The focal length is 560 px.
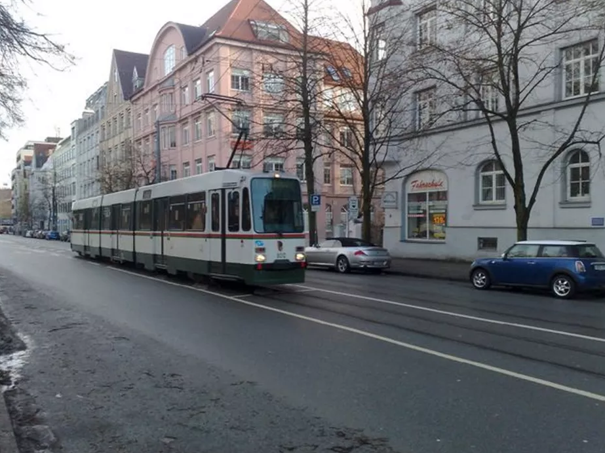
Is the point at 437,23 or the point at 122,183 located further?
the point at 122,183

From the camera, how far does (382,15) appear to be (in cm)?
2412

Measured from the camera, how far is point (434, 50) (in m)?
18.5

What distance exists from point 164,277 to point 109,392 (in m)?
12.2

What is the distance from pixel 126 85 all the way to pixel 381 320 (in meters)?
60.6

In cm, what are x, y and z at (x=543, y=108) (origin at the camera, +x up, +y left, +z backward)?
(438, -897, -2084)

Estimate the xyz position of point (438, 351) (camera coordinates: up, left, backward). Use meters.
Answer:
(-1.70, -1.86, -7.62)

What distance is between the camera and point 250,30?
42113 millimetres

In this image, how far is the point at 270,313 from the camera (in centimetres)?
1084

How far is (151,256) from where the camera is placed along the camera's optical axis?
61.2 ft

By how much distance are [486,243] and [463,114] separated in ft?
18.5

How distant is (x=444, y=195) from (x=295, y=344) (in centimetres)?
1888

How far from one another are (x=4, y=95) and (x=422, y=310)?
10557mm

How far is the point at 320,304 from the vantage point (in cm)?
1208

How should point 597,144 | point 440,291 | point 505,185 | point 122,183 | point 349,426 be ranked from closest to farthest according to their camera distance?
point 349,426 < point 440,291 < point 597,144 < point 505,185 < point 122,183

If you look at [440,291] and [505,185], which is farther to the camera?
[505,185]

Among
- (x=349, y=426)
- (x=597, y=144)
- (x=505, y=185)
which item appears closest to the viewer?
(x=349, y=426)

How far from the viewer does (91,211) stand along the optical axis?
2609 cm

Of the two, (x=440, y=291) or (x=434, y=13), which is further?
(x=434, y=13)

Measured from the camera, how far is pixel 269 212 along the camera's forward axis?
44.4 feet

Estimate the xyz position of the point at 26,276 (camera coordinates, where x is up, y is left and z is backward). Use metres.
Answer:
(-1.67, 9.20, -18.64)

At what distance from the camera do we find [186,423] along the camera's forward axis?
5015 millimetres

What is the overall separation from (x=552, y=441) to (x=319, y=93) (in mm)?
19866
